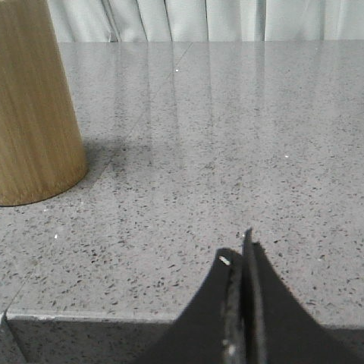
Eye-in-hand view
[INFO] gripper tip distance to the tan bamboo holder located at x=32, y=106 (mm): 191
